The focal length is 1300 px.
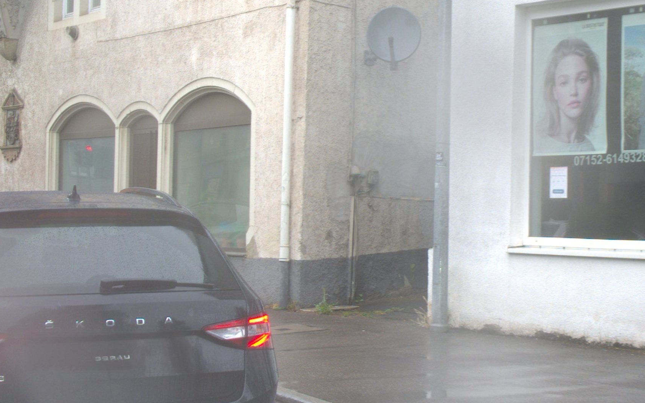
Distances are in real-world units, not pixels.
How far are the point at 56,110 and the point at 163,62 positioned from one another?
11.7 ft

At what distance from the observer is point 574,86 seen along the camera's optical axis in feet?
41.4

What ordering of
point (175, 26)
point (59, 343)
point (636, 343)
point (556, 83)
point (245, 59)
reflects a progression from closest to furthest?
1. point (59, 343)
2. point (636, 343)
3. point (556, 83)
4. point (245, 59)
5. point (175, 26)

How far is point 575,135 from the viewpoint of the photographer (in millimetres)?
12544

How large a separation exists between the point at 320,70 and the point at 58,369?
421 inches

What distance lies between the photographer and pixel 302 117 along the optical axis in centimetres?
1560

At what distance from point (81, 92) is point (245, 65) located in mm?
4640

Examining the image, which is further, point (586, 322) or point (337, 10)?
point (337, 10)

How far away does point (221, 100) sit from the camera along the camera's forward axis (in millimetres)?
17378

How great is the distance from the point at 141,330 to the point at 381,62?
37.2ft

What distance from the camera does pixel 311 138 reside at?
15.5 m

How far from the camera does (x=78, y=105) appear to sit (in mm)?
20591

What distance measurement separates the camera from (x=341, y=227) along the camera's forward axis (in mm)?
15790

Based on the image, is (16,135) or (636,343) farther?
(16,135)

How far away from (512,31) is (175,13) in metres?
6.63

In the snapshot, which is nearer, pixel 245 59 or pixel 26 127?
pixel 245 59

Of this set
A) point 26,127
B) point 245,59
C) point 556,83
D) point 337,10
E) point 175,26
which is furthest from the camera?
point 26,127

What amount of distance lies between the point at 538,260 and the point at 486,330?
97 centimetres

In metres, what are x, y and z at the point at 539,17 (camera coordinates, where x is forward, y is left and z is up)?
(12.87, -2.14, 1.81)

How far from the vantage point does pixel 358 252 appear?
1603cm

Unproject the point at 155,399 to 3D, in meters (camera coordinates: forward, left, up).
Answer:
(5.32, 0.68, -0.80)

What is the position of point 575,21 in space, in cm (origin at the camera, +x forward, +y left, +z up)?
(1274, -248, 175)

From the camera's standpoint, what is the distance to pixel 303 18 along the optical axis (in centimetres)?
1556
